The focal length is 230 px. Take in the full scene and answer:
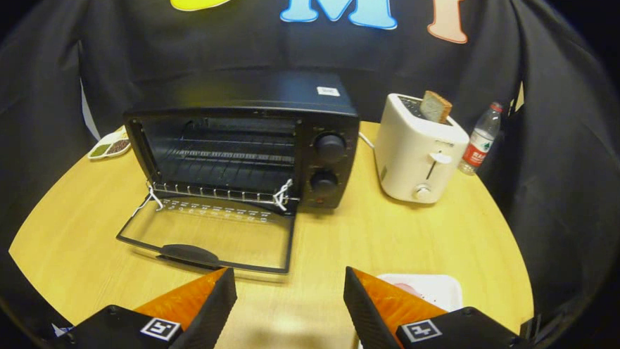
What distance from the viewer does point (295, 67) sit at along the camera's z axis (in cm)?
60.1

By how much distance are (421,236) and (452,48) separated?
698mm

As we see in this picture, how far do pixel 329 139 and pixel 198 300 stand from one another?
0.226 meters

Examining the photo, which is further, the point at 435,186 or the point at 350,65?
the point at 350,65

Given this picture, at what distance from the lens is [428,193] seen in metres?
0.349

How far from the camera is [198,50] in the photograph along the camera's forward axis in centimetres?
53.7

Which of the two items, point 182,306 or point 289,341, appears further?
point 289,341

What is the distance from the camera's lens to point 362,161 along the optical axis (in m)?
0.515

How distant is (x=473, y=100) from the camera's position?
63.8cm

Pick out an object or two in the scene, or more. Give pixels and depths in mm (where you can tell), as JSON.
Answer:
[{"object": "white pop-up toaster", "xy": [418, 157], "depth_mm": 315}, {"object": "small dish", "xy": [112, 145], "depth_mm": 443}, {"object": "plastic bottle", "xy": [480, 139], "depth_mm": 449}, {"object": "white plate", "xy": [438, 288], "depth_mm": 251}, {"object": "round wooden table", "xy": [332, 246], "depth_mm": 315}, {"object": "black toaster oven", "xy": [241, 139]}]

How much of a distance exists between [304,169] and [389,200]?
210mm

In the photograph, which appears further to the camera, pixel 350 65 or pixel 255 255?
pixel 350 65

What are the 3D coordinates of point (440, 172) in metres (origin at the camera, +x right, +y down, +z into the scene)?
(0.210, -0.004, 0.322)

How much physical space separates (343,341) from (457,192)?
44.7cm

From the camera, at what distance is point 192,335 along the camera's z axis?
2.22 inches

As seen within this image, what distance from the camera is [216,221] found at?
12.92 inches

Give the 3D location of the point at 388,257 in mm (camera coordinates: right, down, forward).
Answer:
(118, 142, 303)

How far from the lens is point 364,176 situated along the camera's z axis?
0.466 meters
